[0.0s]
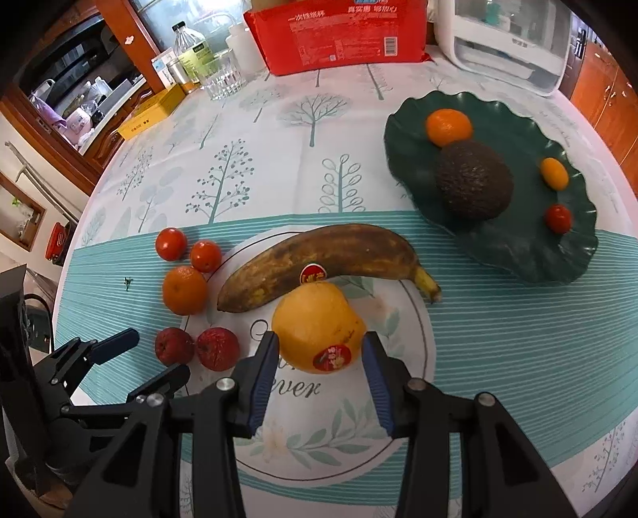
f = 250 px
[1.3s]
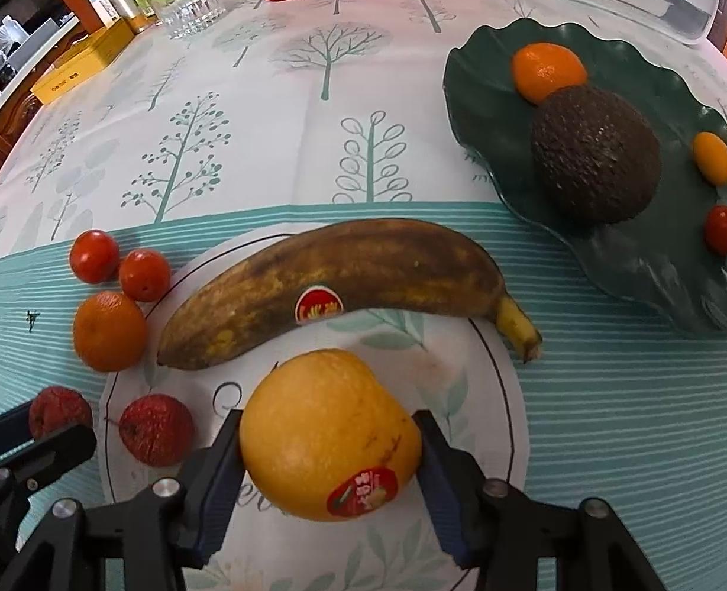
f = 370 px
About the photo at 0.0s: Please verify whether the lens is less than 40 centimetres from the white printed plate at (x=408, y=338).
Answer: yep
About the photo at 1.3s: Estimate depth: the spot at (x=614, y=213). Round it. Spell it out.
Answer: twelve centimetres
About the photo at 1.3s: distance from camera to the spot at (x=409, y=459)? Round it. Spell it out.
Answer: nine centimetres
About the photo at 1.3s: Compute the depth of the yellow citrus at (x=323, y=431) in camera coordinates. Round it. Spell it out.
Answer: eight centimetres
